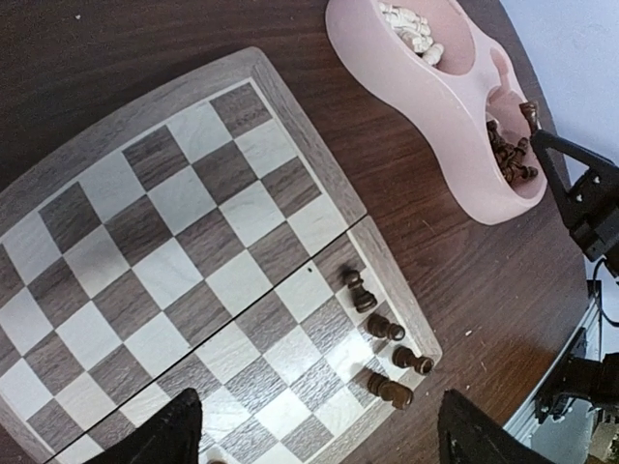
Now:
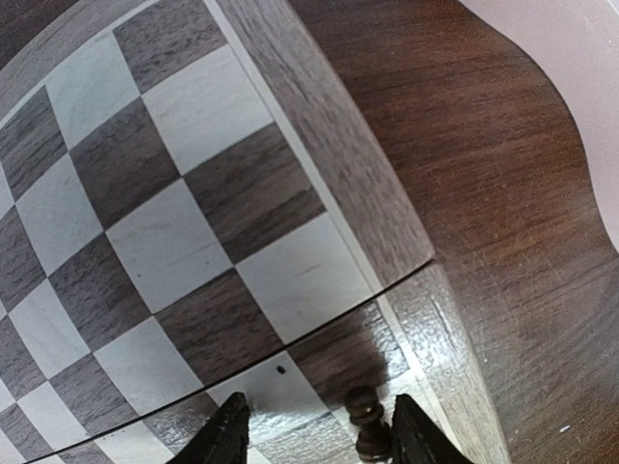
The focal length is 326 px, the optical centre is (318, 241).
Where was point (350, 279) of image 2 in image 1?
[335, 223]
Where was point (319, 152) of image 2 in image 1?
[317, 169]
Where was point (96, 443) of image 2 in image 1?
[195, 353]
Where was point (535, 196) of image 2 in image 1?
[411, 188]
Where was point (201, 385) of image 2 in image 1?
[271, 285]
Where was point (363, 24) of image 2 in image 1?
[319, 105]
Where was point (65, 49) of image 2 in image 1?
[177, 106]
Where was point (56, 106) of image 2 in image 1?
[178, 138]
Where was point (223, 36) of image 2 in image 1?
[270, 113]
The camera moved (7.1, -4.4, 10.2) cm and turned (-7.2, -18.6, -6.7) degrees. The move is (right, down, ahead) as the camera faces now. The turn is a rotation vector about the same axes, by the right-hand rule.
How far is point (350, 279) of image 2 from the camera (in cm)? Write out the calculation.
In image 1: (335, 223)
Lens distortion: small
Corrected for the turn = (335, 223) rotated by (7.2, 18.6, 6.7) degrees = (453, 187)
Parallax in x = 453 - 350 = 103 px
Pixels from centre = 453 - 318 = 135 px
Depth = (focal length × move right - pixels from centre × move ahead) / parallax = (326 × 7.1 - 135 × 10.2) / 103 = (2314.6 - 1377) / 103 = 937.6 / 103 = 9.1 cm
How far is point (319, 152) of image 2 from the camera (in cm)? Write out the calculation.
In image 1: (317, 169)
Lens distortion: small
Corrected for the turn = (317, 169) rotated by (7.2, 18.6, 6.7) degrees = (441, 126)
Parallax in x = 441 - 319 = 122 px
Pixels from centre = 441 - 318 = 123 px
Depth = (focal length × move right - pixels from centre × move ahead) / parallax = (326 × 7.1 - 123 × 10.2) / 122 = (2314.6 - 1254.6) / 122 = 1060 / 122 = 8.7 cm
